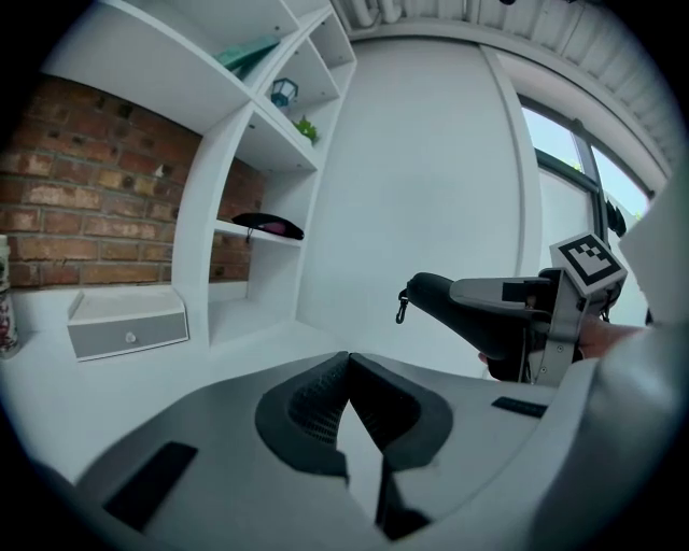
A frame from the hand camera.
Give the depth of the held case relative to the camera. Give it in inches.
Roughly 6.1 in from the viewpoint.
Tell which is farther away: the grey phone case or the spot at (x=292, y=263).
I can't tell, because I don't see any grey phone case.
